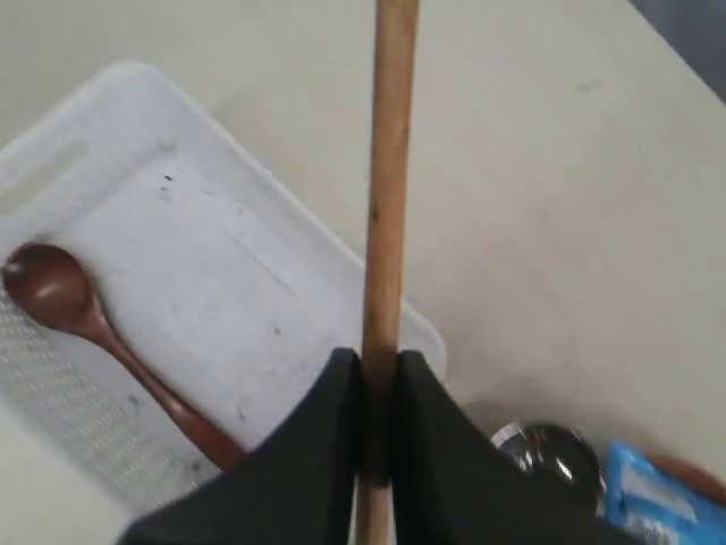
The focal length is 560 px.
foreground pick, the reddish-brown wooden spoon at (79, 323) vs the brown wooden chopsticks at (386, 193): The brown wooden chopsticks
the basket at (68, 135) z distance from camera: 28.3 centimetres
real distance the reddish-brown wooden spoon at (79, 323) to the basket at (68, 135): 10.1 centimetres
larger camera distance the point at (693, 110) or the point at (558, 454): The point at (693, 110)
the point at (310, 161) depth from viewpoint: 35.8 centimetres
